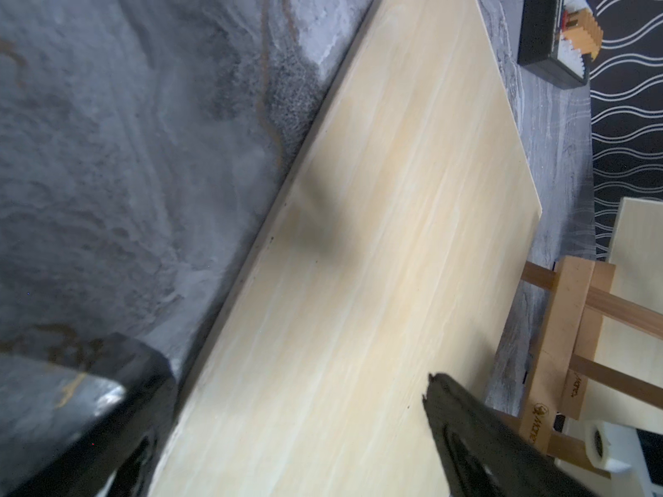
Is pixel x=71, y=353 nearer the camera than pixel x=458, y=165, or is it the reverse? pixel x=71, y=353
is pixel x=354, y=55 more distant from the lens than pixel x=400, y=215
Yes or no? no
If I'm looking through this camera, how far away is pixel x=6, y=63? approximately 5.2 cm
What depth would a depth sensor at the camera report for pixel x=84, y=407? approximately 7.2 cm
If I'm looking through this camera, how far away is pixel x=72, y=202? approximately 6.4 cm
